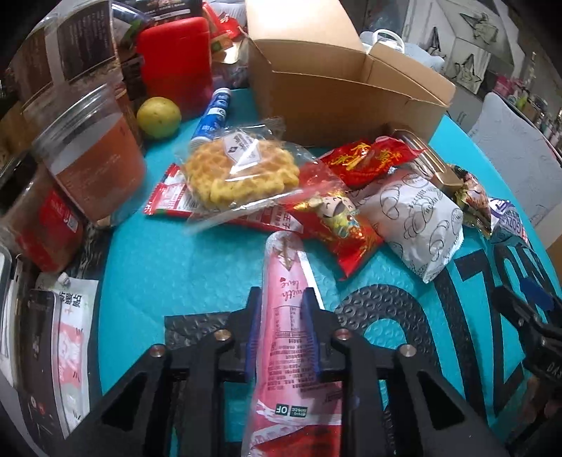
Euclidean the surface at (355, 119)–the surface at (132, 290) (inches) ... 9.9
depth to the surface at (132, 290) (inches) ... 4.9
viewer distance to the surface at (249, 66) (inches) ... 10.8
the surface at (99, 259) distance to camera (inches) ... 5.3
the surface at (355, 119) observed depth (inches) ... 7.4
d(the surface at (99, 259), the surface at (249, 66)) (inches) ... 13.7
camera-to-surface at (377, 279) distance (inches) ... 5.5
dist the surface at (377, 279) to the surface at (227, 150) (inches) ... 5.5
